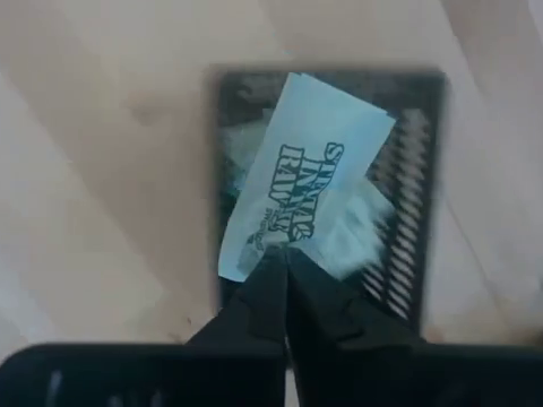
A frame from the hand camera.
What depth does the camera see the bin @ (415, 193) at, in cm? No need to be exact. Reply in plain English. Answer: 20 cm or so.
From this vantage point, how far off is the spot at (284, 262), in cm? No need to be exact. Reply in plain English. Answer: 9 cm.
Which one is deeper in the image, the spot at (484, 61) or the spot at (310, 357)? Reply in plain English. Answer: Looks like the spot at (484, 61).
Range to the spot at (205, 181), in cm? No need to be exact. Reply in plain English. Answer: Roughly 22 cm from the viewpoint.
Depth to the spot at (3, 236), please. In cm, please. No need to be exact. Reply in plain English. Answer: Approximately 21 cm.
Let me check the distance from the bin @ (415, 193) to the spot at (205, 181). In cm, please. No need to be exact. Reply in plain English. Answer: I'd say 12 cm.
